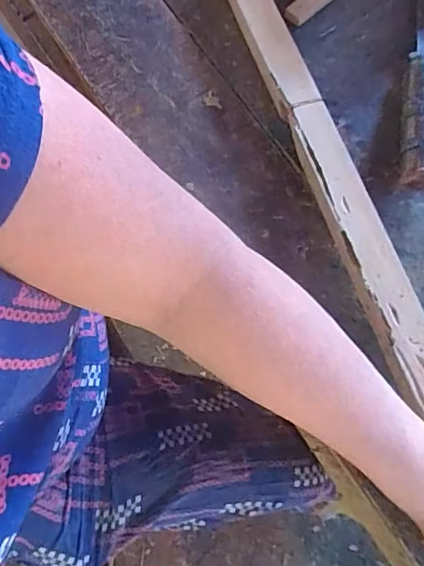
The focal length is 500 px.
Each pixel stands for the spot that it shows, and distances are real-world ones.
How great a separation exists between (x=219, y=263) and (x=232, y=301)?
0.020 m

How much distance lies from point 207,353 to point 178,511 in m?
0.264

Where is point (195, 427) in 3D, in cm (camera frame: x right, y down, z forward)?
(-1.9, 13.3, 47.9)

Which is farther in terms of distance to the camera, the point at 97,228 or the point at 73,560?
the point at 73,560

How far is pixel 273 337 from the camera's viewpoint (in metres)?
0.254

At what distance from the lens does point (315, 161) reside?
428 mm

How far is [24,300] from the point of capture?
0.678 ft

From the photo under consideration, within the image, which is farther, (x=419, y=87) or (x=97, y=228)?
(x=419, y=87)

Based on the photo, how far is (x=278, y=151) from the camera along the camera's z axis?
0.454 metres

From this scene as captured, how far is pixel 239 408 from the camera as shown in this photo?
0.508 m

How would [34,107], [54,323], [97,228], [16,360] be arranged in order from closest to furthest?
[34,107] < [97,228] < [16,360] < [54,323]

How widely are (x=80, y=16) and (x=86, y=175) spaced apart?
415mm

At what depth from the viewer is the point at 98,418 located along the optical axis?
0.412 meters

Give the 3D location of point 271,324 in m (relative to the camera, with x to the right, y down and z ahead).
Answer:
(0.027, 0.019, 0.253)

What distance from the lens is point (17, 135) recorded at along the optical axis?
6.18 inches

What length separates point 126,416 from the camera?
1.519ft

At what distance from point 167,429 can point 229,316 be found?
0.853ft

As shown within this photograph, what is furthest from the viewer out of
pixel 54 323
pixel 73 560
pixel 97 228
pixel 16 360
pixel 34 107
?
pixel 73 560

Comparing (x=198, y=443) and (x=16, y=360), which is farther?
(x=198, y=443)

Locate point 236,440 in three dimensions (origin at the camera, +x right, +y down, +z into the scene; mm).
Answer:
(19, 144, 481)

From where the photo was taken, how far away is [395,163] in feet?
1.449

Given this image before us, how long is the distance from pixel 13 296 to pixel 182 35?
0.397m
